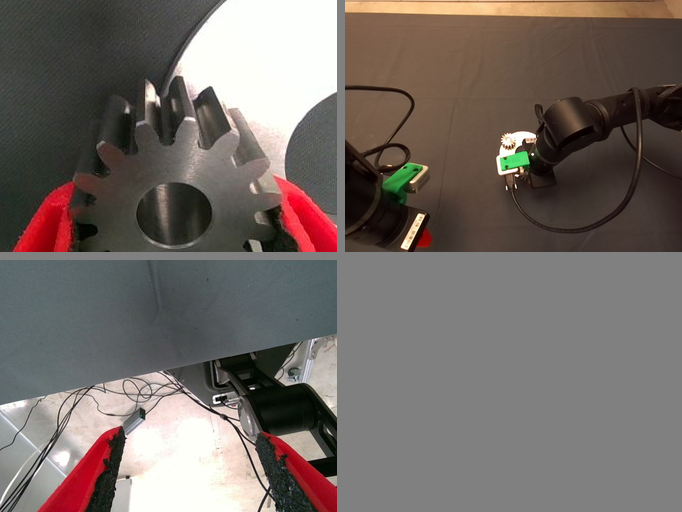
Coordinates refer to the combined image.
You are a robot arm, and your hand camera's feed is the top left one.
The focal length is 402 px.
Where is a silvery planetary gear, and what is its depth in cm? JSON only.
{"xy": [173, 212], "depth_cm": 8.8}
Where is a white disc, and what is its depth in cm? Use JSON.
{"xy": [317, 35], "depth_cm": 11.9}
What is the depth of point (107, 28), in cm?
12.7
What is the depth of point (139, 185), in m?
0.077
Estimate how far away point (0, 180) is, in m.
0.143
